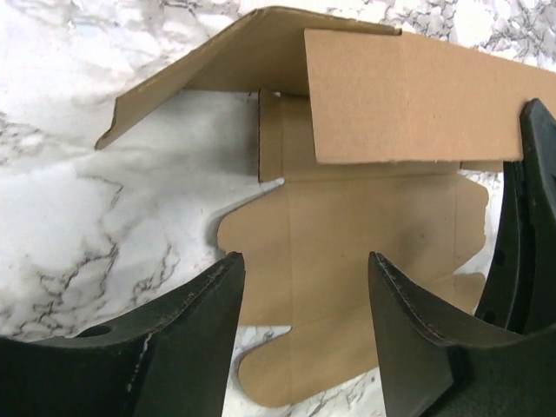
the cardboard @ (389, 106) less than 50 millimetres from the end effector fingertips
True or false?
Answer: false
